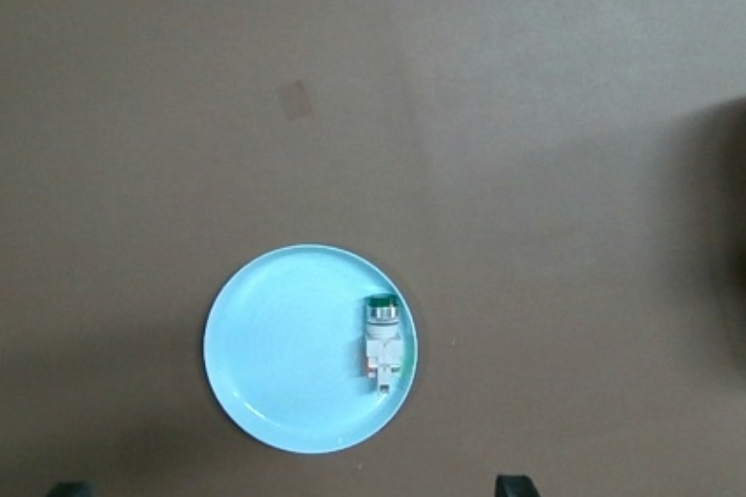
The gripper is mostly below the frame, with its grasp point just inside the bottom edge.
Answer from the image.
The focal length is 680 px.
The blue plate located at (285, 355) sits 17.3 in from the gripper's fingertips.
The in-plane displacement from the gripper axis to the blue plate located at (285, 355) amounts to 1.6 in left and 3.1 in down.
